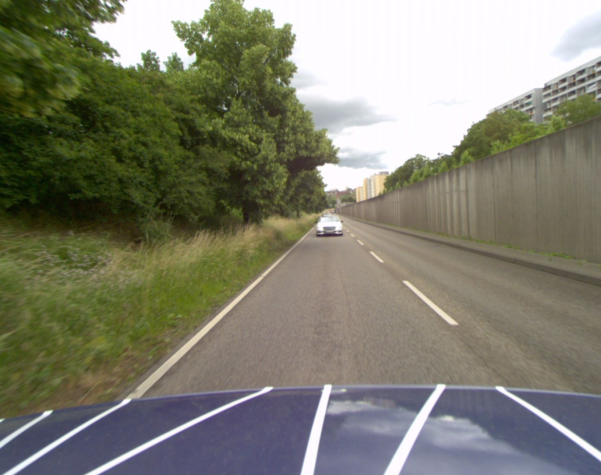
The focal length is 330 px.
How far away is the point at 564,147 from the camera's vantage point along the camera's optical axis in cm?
778

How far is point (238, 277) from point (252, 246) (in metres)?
2.29

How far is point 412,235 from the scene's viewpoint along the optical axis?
20.1 metres

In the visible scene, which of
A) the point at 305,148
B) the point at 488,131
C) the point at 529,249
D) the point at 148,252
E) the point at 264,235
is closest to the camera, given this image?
the point at 148,252

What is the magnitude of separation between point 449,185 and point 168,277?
46.1 ft

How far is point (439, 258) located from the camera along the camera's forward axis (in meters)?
11.2

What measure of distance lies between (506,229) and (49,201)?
42.2 ft

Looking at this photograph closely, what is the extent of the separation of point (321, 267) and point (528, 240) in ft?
21.0

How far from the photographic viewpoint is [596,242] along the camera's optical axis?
278 inches

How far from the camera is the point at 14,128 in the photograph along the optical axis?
3.27 metres

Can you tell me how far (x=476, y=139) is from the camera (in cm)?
6299

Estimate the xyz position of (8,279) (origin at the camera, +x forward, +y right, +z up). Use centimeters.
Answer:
(556, -439, -61)

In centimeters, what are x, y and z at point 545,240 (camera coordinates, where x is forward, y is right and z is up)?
(889, 695, -9)

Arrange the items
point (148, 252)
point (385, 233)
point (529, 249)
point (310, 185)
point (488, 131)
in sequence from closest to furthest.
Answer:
point (148, 252) → point (529, 249) → point (385, 233) → point (310, 185) → point (488, 131)

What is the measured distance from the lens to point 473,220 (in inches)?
530

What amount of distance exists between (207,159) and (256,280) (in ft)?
16.9

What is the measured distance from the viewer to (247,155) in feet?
46.0

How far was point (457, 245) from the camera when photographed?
1316cm

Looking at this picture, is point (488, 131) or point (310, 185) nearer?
point (310, 185)

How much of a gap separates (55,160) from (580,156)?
11.3m

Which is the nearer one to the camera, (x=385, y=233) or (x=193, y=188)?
(x=193, y=188)

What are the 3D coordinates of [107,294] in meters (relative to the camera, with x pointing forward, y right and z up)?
(5.47, -2.91, -0.85)

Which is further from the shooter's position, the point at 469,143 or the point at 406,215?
the point at 469,143
